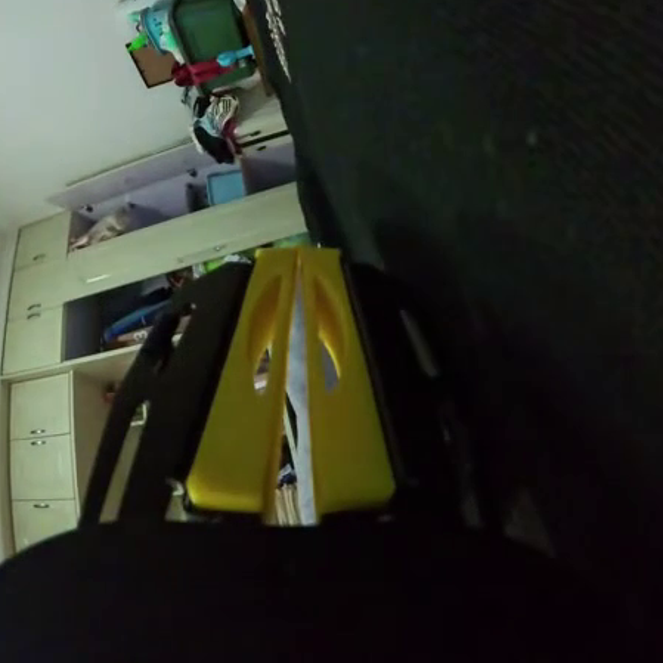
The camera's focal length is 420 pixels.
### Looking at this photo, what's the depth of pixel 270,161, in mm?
3163 mm

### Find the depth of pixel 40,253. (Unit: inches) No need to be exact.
117 in

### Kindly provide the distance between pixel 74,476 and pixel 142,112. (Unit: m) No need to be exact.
2.63 m

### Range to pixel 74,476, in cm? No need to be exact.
246 cm

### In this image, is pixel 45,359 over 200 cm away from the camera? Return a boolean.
true

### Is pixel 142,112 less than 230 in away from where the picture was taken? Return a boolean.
true

